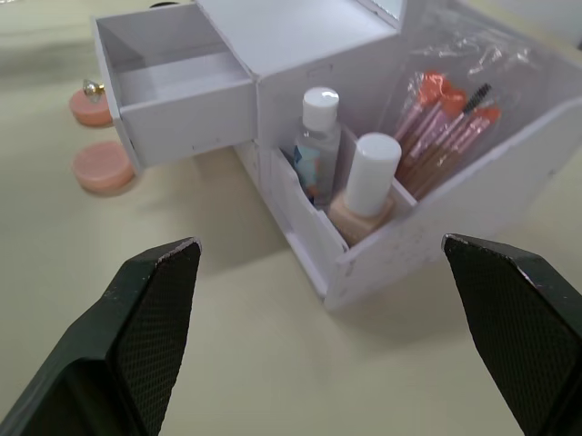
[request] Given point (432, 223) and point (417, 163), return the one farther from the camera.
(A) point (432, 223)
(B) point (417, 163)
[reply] B
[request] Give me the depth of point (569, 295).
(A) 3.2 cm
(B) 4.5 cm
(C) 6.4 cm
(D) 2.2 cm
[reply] C
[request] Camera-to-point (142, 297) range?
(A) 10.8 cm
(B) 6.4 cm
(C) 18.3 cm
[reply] B
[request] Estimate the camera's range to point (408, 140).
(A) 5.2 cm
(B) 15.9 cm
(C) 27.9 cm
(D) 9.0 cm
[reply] C
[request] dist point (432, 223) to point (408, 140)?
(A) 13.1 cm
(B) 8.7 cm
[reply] B
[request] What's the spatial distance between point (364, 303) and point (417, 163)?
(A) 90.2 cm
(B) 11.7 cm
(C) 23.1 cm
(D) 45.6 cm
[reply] B
